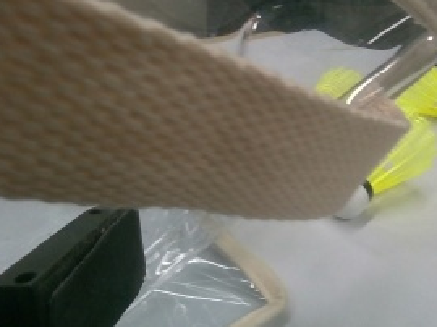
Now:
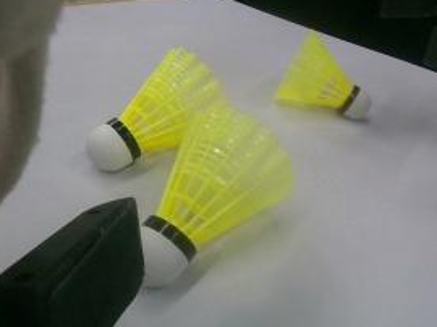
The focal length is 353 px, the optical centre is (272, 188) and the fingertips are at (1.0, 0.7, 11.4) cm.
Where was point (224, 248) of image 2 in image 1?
[381, 203]
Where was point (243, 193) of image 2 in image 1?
[408, 157]
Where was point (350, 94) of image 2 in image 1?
out of view
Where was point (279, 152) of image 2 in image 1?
[429, 134]
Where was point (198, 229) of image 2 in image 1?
[378, 178]
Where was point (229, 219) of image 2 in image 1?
[394, 177]
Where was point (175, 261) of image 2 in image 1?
[364, 198]
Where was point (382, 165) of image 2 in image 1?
out of view
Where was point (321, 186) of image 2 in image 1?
out of view
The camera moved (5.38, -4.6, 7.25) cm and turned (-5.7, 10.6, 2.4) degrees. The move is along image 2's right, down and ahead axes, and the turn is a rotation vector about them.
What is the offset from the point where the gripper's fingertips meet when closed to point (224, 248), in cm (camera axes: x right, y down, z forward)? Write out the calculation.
Match in image 1: (381, 203)
Lens distortion: small
Corrected for the turn = (381, 203) rotated by (5.7, -10.6, -2.4) degrees = (312, 165)
Disparity in x = 312 − 224 = 88 px
Pixels from centre = 312 − 272 = 40 px
Depth = (focal length × move right − pixels from centre × move ahead) ÷ disparity = (353 × 5.38 − 40 × 7.25) ÷ 88 = (1899.14 − 290) ÷ 88 = 1609.14 ÷ 88 = 18.3 cm
Right of the camera = (x − centre x) × depth ÷ focal length = (224 − 272) × 18.3 ÷ 353 = -2.5 cm
Down from the camera = (y − centre y) × depth ÷ focal length = (248 − 188) × 18.3 ÷ 353 = 3.1 cm
Offset = (right, down, depth) − fingertips = (-2.5, 3.1, 18.3) − (1.0, 0.7, 11.4) = (-3.5, 2.4, 6.9) cm
Between the fingers? no
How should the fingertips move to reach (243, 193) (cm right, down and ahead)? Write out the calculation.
Match in image 1: (408, 157)
Lens distortion: small
Corrected for the turn = (408, 157) rotated by (5.7, -10.6, -2.4) degrees = (337, 119)
Disparity in x = 337 − 243 = 94 px
Pixels from centre = 337 − 272 = 65 px
Depth = (focal length × move right − pixels from centre × move ahead) ÷ disparity = (353 × 5.38 − 65 × 7.25) ÷ 94 = (1899.14 − 471.25) ÷ 94 = 1427.89 ÷ 94 = 15.2 cm
Right of the camera = (x − centre x) × depth ÷ focal length = (243 − 272) × 15.2 ÷ 353 = -1.2 cm
Down from the camera = (y − centre y) × depth ÷ focal length = (193 − 188) × 15.2 ÷ 353 = 0.2 cm
Offset = (right, down, depth) − fingertips = (-1.2, 0.2, 15.2) − (1.0, 0.7, 11.4) = (-2.2, -0.5, 3.8) cm
Between the fingers? no
